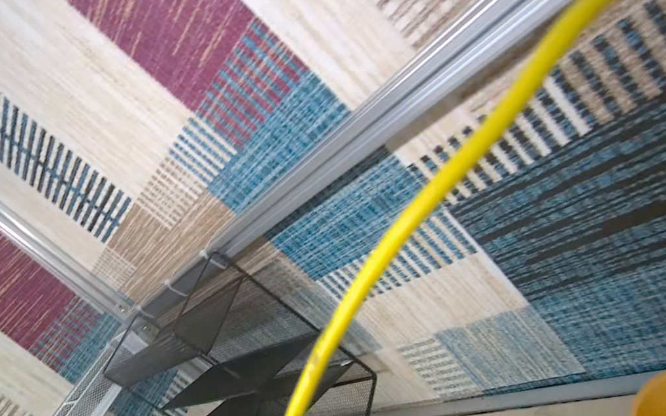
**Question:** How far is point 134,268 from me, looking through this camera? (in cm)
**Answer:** Depth: 72.9 cm.

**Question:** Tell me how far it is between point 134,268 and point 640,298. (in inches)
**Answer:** About 27.3 in, straight-line.

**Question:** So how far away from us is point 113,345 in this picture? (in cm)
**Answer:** 76.6 cm.

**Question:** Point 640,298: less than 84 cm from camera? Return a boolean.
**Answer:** True

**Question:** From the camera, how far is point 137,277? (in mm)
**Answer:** I'd say 742 mm.

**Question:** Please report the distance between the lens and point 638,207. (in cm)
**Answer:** Its depth is about 41.5 cm.

